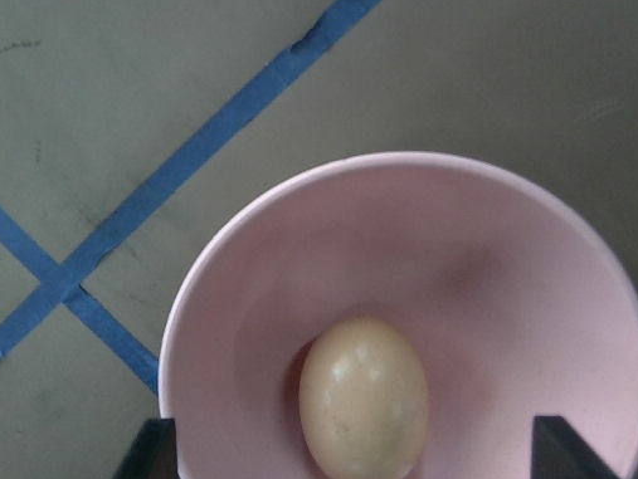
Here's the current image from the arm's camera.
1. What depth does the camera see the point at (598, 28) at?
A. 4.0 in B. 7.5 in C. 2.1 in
B
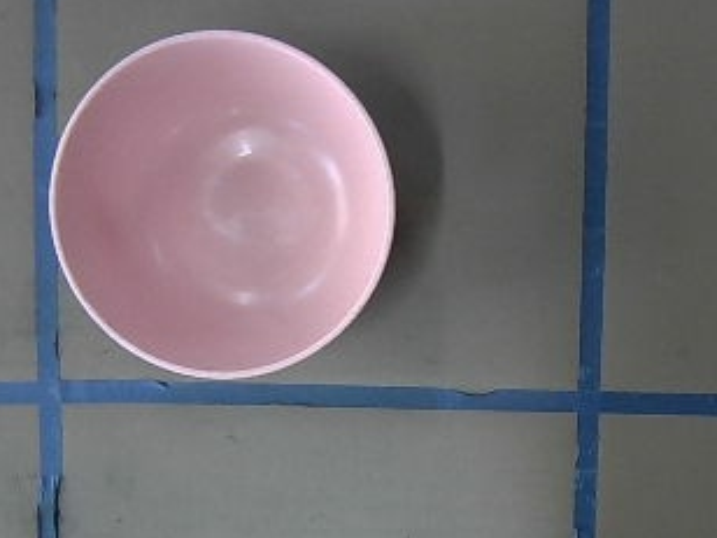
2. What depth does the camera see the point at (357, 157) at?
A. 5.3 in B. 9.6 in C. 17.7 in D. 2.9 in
C
